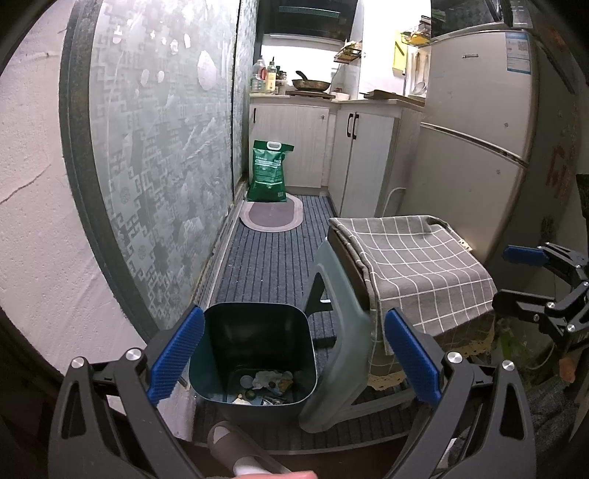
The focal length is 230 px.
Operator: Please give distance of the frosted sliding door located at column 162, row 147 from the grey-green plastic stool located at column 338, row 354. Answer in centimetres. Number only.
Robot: 51.9
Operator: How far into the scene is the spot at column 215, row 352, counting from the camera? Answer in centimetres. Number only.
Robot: 47.7
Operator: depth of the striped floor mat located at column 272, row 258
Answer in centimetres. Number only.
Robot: 104.7
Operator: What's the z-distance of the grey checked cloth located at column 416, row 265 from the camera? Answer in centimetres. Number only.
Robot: 33.9
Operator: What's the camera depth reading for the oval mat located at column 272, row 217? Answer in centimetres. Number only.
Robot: 135.6
